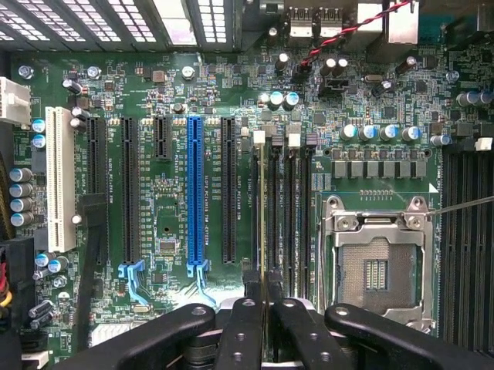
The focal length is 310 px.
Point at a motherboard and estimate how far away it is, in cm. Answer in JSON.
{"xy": [234, 166], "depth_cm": 18.6}
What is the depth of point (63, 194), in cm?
17.9
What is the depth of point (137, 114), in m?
0.19
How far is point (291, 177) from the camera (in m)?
0.19
